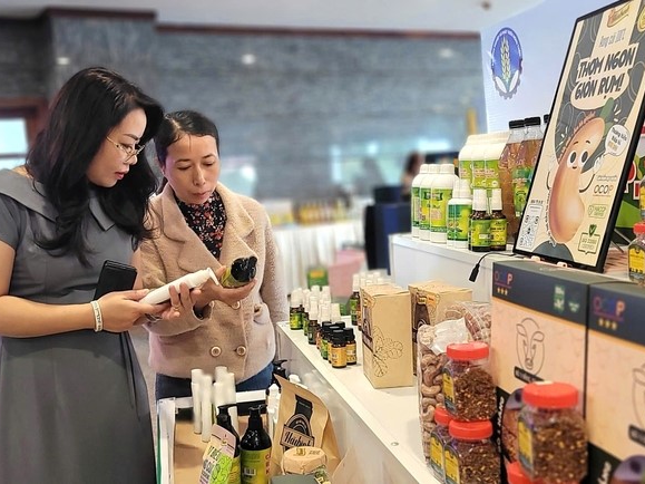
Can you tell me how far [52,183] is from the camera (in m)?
1.42

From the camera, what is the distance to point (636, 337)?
2.26 feet

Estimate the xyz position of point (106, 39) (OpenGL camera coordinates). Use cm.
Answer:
(-182, 170, -543)

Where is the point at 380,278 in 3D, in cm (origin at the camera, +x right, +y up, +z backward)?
(14, -9, -162)

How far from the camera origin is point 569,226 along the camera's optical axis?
1087 millimetres

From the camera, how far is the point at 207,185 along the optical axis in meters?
1.83

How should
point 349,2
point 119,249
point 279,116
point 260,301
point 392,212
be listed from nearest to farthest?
point 119,249 < point 260,301 < point 392,212 < point 349,2 < point 279,116

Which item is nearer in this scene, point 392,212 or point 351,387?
point 351,387

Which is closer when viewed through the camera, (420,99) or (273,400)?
(273,400)

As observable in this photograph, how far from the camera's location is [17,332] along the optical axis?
1373mm

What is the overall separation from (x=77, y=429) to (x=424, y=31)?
647 cm

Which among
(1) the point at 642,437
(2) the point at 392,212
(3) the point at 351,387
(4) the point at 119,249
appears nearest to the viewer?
(1) the point at 642,437

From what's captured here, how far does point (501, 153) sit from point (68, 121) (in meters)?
0.94

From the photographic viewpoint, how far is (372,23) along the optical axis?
21.5 feet

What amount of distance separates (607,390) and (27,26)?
599 centimetres

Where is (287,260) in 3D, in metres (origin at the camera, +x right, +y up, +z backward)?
(-0.29, -0.15, -5.39)

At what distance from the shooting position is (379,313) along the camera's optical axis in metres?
1.25

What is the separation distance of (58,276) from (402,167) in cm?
608

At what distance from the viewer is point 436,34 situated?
23.6ft

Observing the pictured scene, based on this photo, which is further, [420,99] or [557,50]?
[420,99]

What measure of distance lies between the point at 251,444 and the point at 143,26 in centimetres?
500

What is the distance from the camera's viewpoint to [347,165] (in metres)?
7.03

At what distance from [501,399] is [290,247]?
4.53 metres
